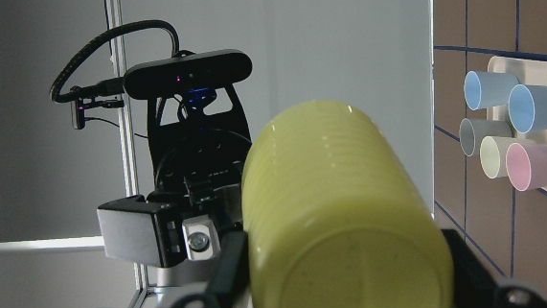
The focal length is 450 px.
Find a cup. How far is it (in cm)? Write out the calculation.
Location: (486, 88)
Endpoints: (491, 72), (491, 106)
Size in pixels = 106 - 72 = 34 px
Physical size ~ 6.4 cm
Distance = focal length * physical size / size in pixels = 450 * 6.4 / 34 = 84.7 cm
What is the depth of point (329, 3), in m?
2.058
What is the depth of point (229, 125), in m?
0.320
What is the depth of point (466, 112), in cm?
111.2
